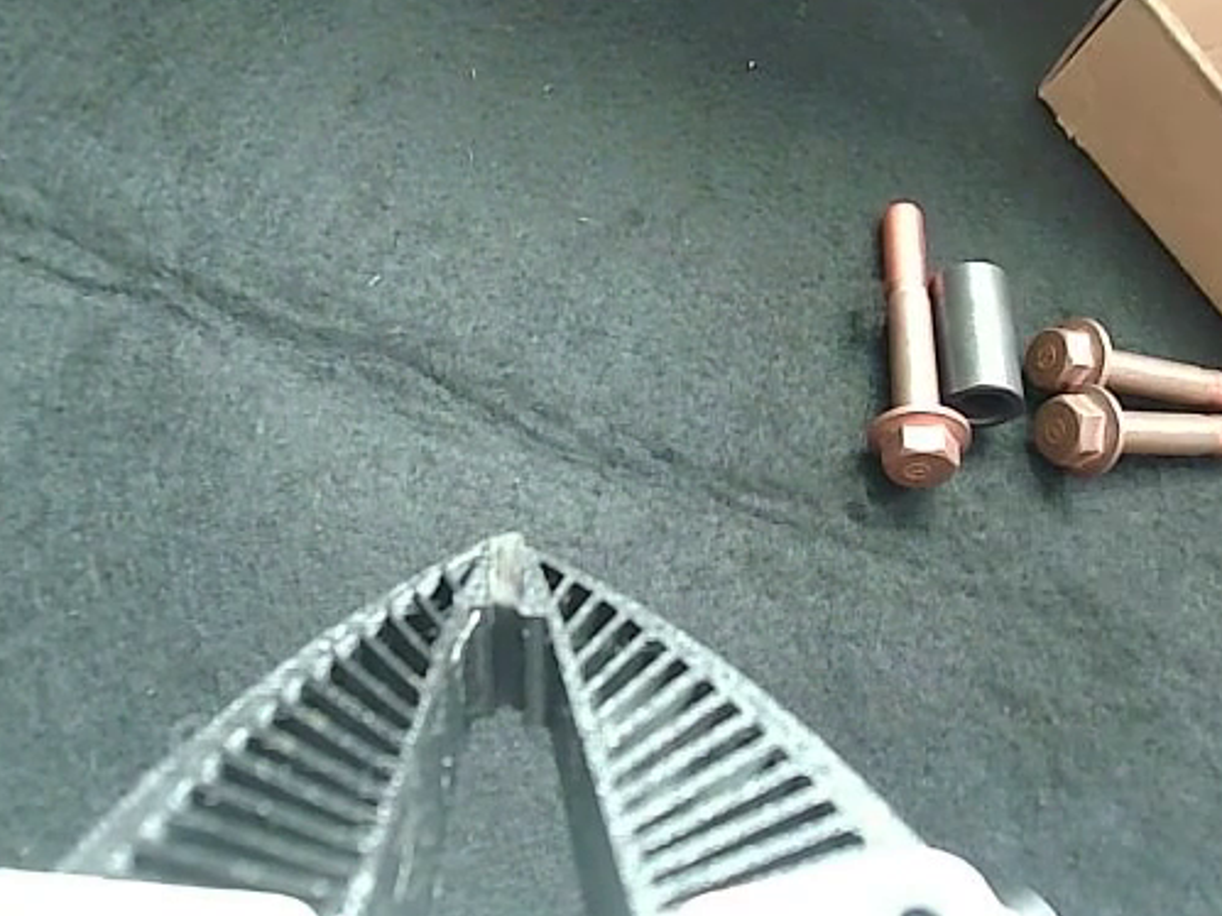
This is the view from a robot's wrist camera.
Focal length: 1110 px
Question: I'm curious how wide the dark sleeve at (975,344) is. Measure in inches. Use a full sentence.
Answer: The width of the dark sleeve at (975,344) is 0.6 inches.

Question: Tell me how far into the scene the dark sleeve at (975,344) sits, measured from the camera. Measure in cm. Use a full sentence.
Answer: The range from the camera to the dark sleeve at (975,344) is 23.6 centimeters.

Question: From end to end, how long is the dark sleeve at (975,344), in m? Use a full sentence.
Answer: The longest side of the dark sleeve at (975,344) is approximately 0.037 meters.

